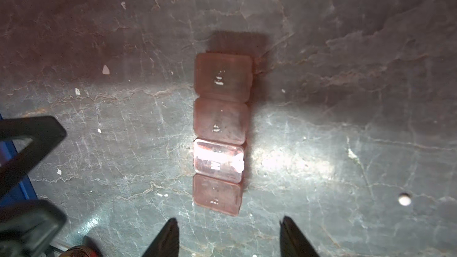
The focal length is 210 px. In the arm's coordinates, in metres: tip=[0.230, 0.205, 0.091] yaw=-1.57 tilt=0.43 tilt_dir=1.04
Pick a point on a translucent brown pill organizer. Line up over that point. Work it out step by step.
Translucent brown pill organizer: pixel (220, 132)
Spot straight below the gripper: (261, 156)
Offset right in the image ≈ -0.026 m
Offset up in the image ≈ 0.024 m
Image right, in the arm's axes = (cos(yaw), sin(yaw)) = (cos(-1.57), sin(-1.57)) = (0.001, -1.000)
Image up, in the arm's axes = (-sin(yaw), cos(yaw)) = (1.000, 0.001)
Move = offset right × image right + offset up × image up = -0.026 × (0.001, -1.000) + 0.024 × (1.000, 0.001) = (0.024, 0.026) m
Target = tip + move = (0.230, 0.205) + (0.024, 0.026) = (0.254, 0.231) m
Distance to move = √(0.024² + 0.026²) = 0.035 m
Lined up before the move (within 0.02 m)? 0.035 ≥ 0.02, so no
